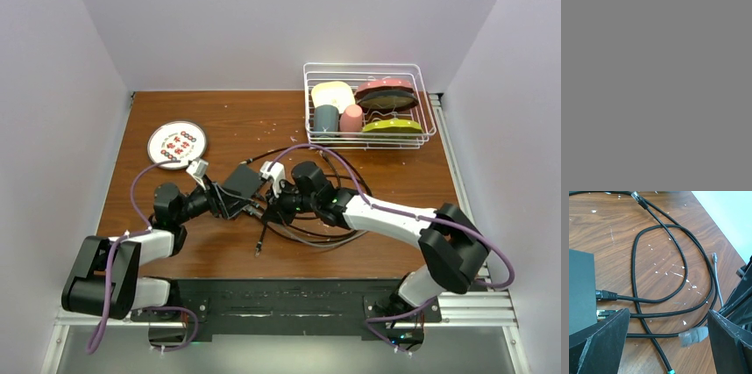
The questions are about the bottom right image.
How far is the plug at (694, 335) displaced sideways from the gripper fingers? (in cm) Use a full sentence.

The arm's lateral step to align the jaws with the plug at (694, 335) is 2.3cm right.

